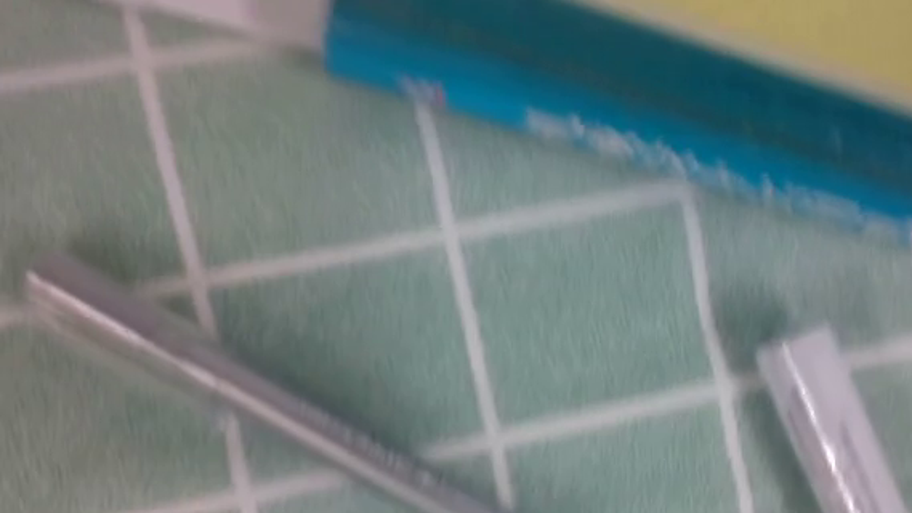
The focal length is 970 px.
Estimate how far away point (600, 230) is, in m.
0.213
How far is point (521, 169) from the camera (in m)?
0.211
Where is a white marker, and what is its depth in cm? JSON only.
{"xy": [826, 430], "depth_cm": 21.3}
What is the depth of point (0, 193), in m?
0.193
